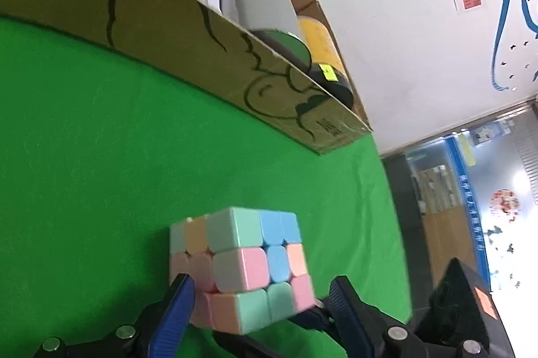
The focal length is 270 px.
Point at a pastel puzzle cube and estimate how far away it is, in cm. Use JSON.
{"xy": [244, 259], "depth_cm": 11.5}
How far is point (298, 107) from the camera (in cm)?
25.0
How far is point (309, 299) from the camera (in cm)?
14.5
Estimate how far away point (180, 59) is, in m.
0.17
